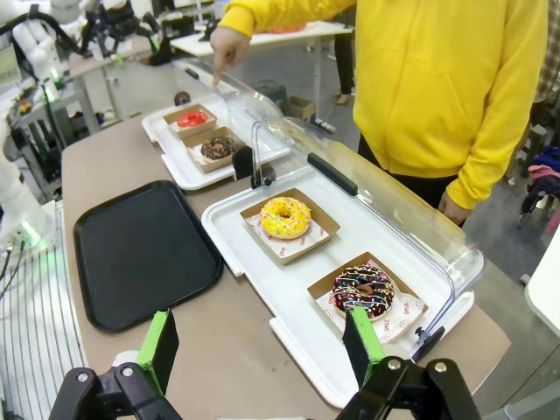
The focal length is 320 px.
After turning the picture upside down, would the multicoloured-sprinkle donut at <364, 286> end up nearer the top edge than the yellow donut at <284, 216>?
yes

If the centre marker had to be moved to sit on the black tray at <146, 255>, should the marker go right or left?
left

